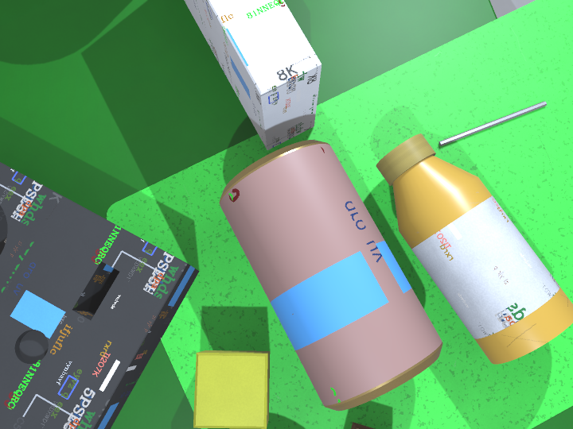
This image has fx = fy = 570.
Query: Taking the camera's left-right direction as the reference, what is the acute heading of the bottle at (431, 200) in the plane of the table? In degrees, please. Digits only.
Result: 57
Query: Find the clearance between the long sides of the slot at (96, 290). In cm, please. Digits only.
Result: 1.1
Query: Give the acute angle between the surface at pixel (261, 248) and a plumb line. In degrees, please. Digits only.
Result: 41
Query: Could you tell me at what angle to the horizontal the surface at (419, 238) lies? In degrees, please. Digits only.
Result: 64
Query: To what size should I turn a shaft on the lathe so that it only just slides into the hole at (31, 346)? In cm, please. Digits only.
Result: 1.6
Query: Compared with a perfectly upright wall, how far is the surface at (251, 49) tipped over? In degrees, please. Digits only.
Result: 90
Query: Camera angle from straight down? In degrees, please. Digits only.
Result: 11
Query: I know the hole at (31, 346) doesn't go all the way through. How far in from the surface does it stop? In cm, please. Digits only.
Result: 0.5
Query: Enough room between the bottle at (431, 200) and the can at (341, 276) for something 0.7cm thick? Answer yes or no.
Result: Yes
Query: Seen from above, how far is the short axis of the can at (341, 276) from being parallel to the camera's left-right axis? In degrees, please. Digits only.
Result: 27
